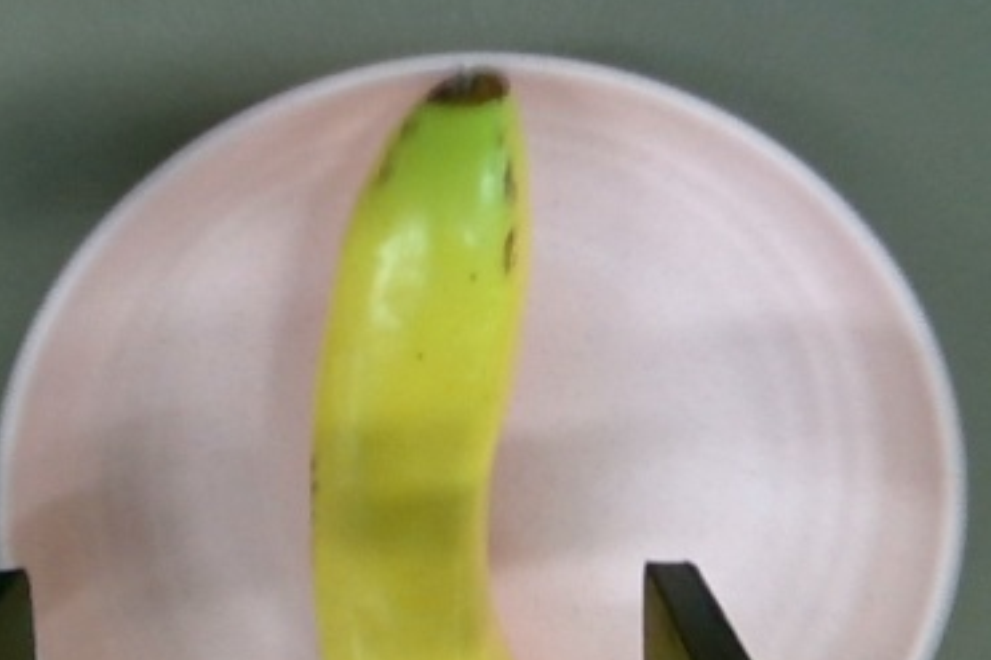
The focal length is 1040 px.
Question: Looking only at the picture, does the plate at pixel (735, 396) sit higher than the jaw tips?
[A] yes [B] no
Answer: A

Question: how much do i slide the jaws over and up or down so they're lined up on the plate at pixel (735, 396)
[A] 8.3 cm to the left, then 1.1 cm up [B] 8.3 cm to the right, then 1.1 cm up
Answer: B

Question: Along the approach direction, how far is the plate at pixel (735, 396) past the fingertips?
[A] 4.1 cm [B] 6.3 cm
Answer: B

